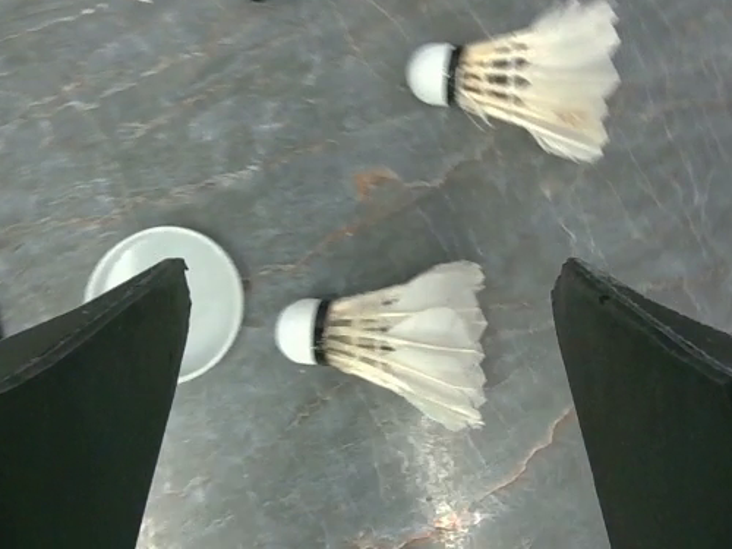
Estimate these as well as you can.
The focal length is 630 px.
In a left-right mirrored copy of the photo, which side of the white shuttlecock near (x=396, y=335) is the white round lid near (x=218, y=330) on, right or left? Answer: Right
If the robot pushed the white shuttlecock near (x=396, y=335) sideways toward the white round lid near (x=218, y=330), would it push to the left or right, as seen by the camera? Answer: Left
